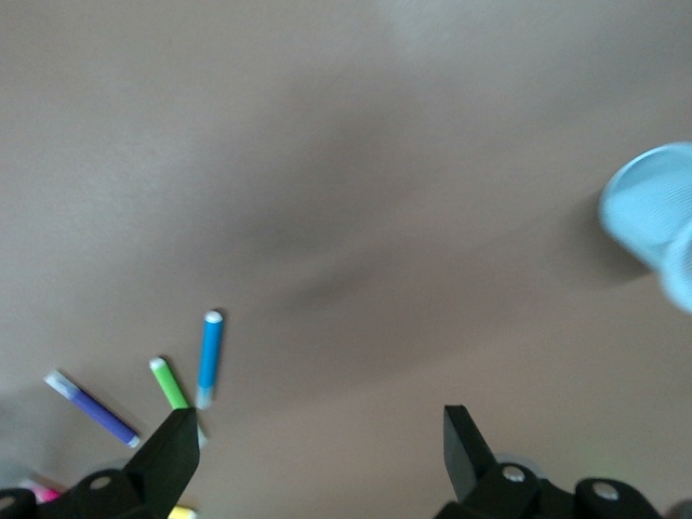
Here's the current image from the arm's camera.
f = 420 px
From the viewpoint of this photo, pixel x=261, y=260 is 15.5 in away.
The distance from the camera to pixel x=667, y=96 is 11.6 in.
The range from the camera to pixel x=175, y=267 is 16.1 in.
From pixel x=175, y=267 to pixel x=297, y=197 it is 5.8 in.
